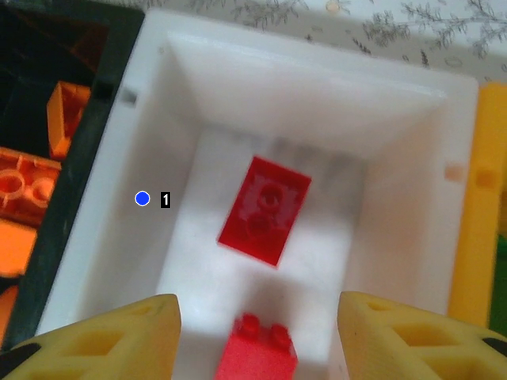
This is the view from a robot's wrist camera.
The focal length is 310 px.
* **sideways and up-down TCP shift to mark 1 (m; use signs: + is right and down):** -0.05, -0.02
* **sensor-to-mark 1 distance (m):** 0.12
